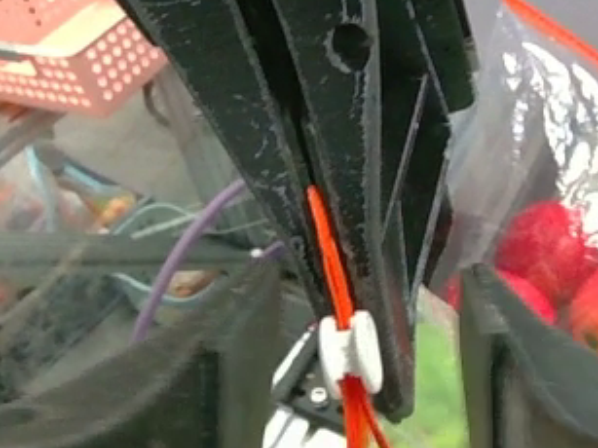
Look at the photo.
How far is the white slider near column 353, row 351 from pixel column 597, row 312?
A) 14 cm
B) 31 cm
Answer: B
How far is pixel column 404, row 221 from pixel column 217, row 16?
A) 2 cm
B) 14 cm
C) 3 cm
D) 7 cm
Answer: D
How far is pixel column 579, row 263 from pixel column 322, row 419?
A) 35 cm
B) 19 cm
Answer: B
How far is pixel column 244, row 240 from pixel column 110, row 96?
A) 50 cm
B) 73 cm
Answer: A
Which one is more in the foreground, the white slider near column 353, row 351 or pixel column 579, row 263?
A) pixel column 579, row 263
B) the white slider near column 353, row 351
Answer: B
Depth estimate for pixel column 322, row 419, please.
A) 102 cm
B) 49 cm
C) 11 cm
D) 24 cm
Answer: B
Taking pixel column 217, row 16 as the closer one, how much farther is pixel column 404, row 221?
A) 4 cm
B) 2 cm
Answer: A
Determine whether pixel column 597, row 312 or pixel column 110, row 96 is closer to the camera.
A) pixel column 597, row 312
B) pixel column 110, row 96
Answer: A
